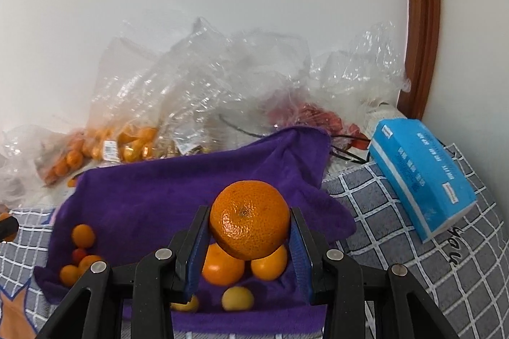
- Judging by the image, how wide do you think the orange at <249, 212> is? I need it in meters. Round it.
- Approximately 0.04 metres
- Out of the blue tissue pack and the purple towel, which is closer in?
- The blue tissue pack
